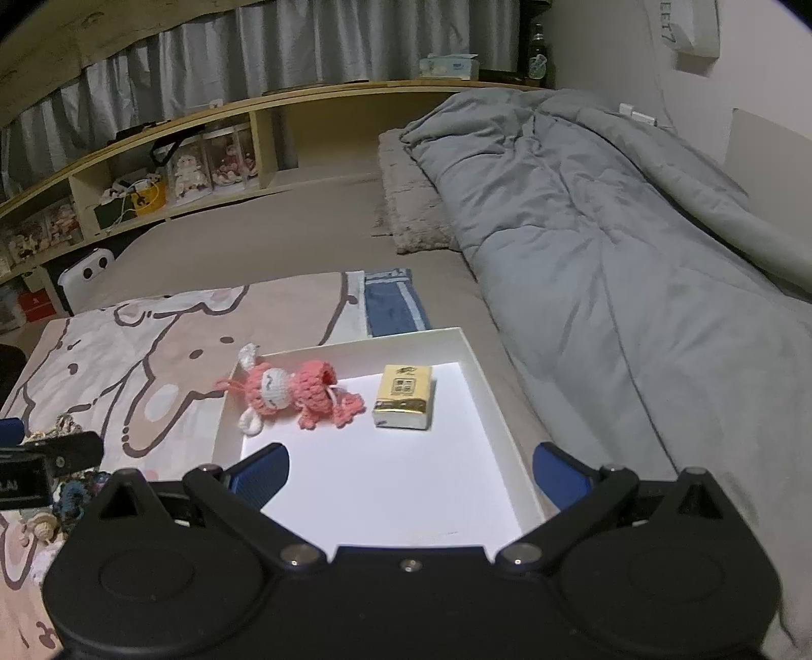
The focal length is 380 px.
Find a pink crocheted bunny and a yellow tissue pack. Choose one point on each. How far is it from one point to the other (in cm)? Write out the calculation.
Pink crocheted bunny: pixel (290, 394), depth: about 37.5 cm
Yellow tissue pack: pixel (404, 399), depth: about 37.3 cm
Difference in the image plane: about 11.9 cm
Depth difference = 37.5 - 37.3 = 0.2 cm
Straight-line distance = sqrt(difference in the image plane^2 + depth difference^2) = sqrt(11.9^2 + 0.2^2) = 11.9 cm
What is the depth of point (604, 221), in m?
0.470
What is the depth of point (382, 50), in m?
0.954
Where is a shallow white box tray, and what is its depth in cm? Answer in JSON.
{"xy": [448, 474], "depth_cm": 33.4}
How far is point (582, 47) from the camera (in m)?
0.806
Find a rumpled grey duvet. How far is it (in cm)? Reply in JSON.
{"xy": [609, 229], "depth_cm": 45.0}
